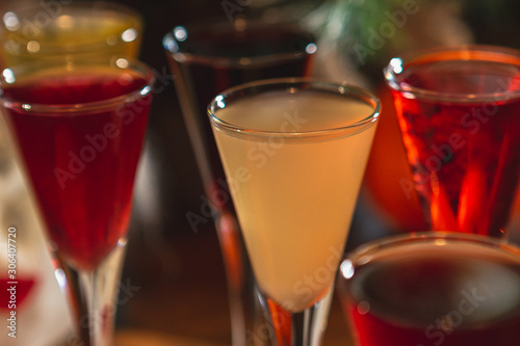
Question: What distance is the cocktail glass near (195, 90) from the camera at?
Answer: approximately 43.2 centimeters

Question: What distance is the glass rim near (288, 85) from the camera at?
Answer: approximately 38.1 centimeters

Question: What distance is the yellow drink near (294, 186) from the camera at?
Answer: approximately 34.5 centimeters

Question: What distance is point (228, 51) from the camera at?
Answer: approximately 46.3 centimeters

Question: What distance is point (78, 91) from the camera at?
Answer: approximately 41.4 centimeters

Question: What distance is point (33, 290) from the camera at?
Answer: approximately 55.0 centimeters

